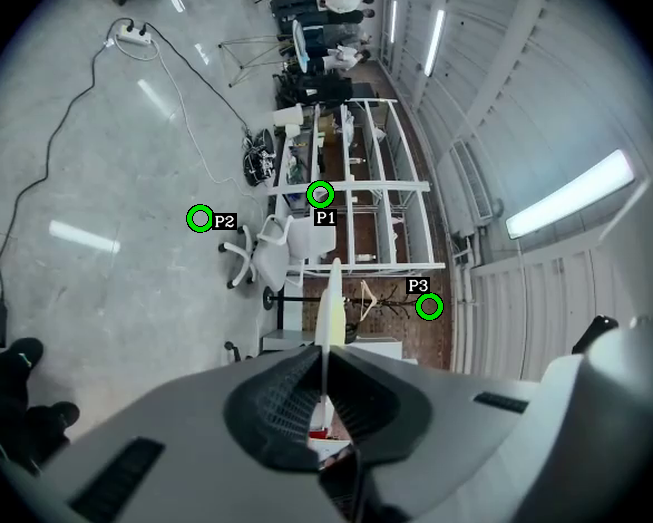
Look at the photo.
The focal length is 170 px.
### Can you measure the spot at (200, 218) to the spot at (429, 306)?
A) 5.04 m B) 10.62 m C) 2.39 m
C

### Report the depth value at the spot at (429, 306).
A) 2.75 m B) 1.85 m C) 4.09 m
B

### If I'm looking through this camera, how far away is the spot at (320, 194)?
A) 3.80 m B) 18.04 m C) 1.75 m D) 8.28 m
C

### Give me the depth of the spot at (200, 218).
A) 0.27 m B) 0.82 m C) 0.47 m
B

